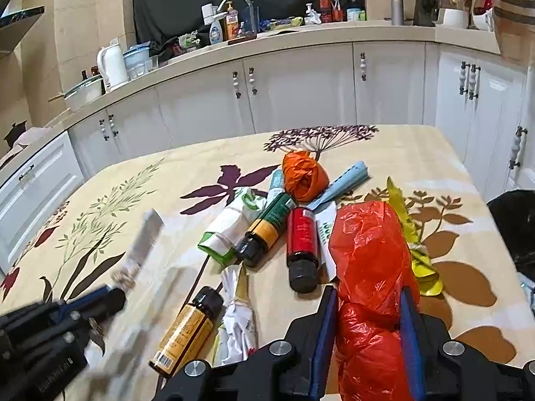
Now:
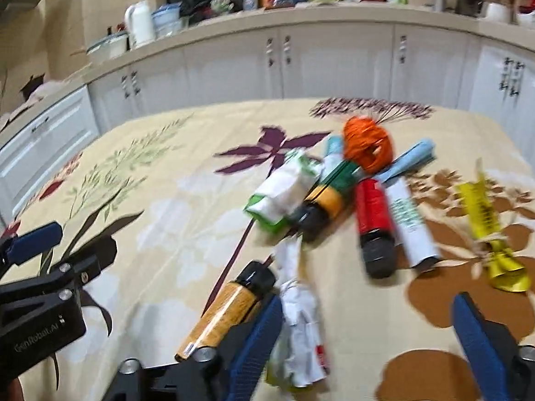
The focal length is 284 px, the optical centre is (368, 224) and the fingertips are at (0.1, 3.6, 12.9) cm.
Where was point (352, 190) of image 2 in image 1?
[285, 220]
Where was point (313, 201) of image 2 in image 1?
[252, 233]
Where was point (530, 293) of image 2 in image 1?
[446, 295]
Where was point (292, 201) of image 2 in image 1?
[237, 234]
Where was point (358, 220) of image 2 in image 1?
[287, 245]
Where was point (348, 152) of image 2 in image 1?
[286, 185]
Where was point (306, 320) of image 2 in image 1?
[241, 329]
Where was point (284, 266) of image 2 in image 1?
[228, 289]
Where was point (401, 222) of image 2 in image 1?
[325, 243]
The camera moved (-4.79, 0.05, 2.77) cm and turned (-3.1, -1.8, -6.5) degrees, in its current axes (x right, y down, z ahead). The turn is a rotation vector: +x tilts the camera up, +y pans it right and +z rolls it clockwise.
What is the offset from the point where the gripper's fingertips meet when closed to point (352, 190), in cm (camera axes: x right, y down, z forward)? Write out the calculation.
Match in image 1: (285, 220)
Lens distortion: small
With the camera's turn undone = (285, 220) rotated by (3.1, 1.8, 6.5) degrees = (296, 196)
Shift in x = 296 − 352 = -56 px
Pixels from centre = 296 − 368 = -72 px
Depth = (focal length × move right − pixels from centre × move ahead) ÷ shift = (284 × (-4.79) − (-72) × 2.77) ÷ (-56) = (-1360.36 − (-199.44)) ÷ (-56) = -1160.92 ÷ (-56) = 20.7 cm
Right of the camera = (x − centre x) × depth ÷ focal length = (352 − 368) × 20.7 ÷ 284 = -1.2 cm
Down from the camera = (y − centre y) × depth ÷ focal length = (190 − 224) × 20.7 ÷ 284 = -2.5 cm
Offset = (right, down, depth) − fingertips = (-1.2, -2.5, 20.7) − (0.1, 3.6, 12.9) = (-1.3, -6.1, 7.8) cm
Is that point where the fingertips would close? no
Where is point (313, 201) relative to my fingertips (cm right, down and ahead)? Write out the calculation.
Match in image 1: (252, 233)
Lens distortion: too large to triangulate
Depth by eye ≈ 18.4 cm
Right of the camera = (x − centre x) × depth ÷ focal length = (313 − 368) × 18.4 ÷ 284 = -3.6 cm
Down from the camera = (y − centre y) × depth ÷ focal length = (201 − 224) × 18.4 ÷ 284 = -1.5 cm
Offset = (right, down, depth) − fingertips = (-3.6, -1.5, 18.4) − (0.1, 3.6, 12.9) = (-3.7, -5.1, 5.5) cm
Is that point where the fingertips would close? no
